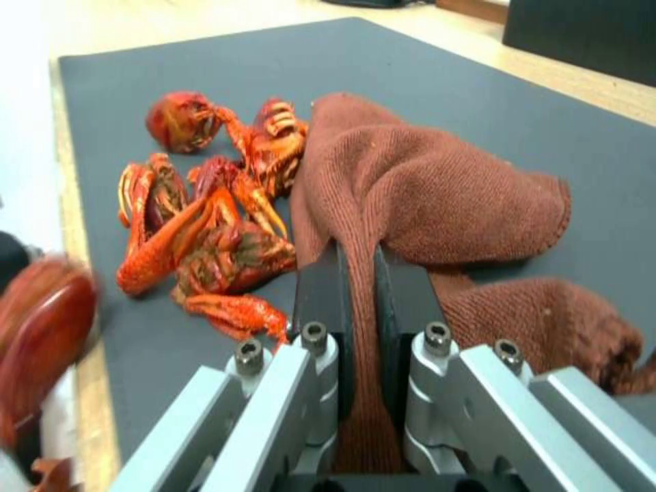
Camera distance of the towel at 424,177? Answer: Roughly 14.6 cm
Need the closer of pixel 333,280 and pixel 509,383 to the camera. Answer: Pixel 509,383
What depth would a depth sensor at the camera report for pixel 532,252? Answer: Roughly 16.7 cm
How far is pixel 577,128 from me, looking through this camera? Answer: Roughly 27.7 cm
Tell me the distance between the camera and pixel 597,264. Answer: Roughly 17.5 cm
Which is nearer to us in this shot, pixel 620,64 or pixel 452,362? Answer: Pixel 452,362
what's the real distance the towel at 424,177 to pixel 620,64 Answer: Roughly 37.9 cm
